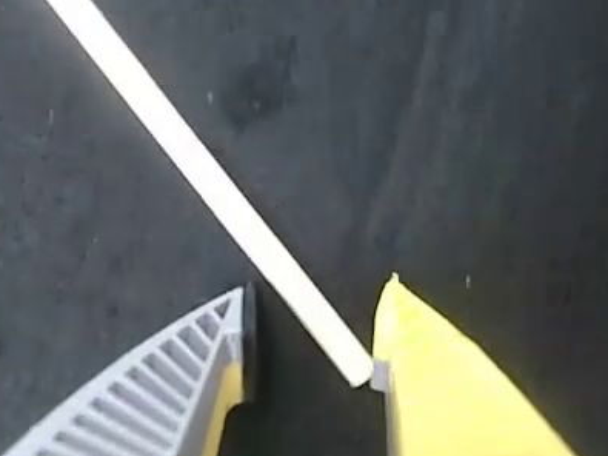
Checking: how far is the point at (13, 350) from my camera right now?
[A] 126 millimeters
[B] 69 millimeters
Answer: A
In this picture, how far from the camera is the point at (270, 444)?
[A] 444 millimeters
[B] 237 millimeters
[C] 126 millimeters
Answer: C
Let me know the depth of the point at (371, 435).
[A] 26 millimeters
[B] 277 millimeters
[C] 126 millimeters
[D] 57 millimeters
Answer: C
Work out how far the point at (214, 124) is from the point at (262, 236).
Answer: 22 millimeters
